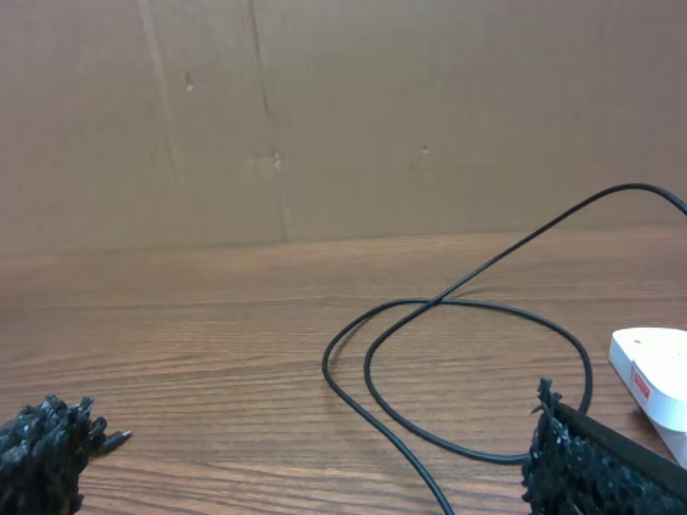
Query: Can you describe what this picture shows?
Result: A thin black cable lies in a loop on a brown wood-grain surface, with a white object at the right, rough dark gripper tips at the lower corners and a plain tan panel behind.
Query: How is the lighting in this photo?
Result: Fairly soft and even
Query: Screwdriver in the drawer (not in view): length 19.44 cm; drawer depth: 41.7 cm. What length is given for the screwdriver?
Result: 19.44 cm
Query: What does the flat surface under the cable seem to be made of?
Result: Wood, or a wood-look material
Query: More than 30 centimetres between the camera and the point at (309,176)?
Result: Yes.
